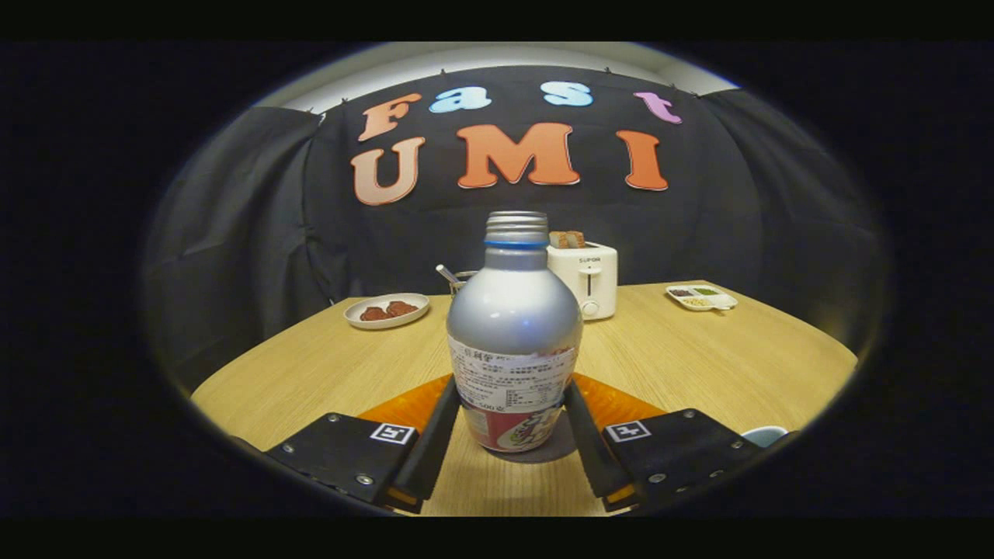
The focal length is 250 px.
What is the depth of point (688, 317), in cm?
39.8
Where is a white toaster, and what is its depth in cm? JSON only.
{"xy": [585, 266], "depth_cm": 41.3}
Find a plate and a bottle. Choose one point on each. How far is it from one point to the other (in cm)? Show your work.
Plate: pixel (415, 300), depth ≈ 59.6 cm
Bottle: pixel (516, 319), depth ≈ 9.2 cm
Difference in the image plane ≈ 21.8 cm
Depth difference = 59.6 − 9.2 = 50.4 cm
Straight-line distance = √(difference in the image plane² + depth difference²) = √(21.8² + 50.4²) = 54.9 cm
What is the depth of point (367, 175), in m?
0.716
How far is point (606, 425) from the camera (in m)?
0.081
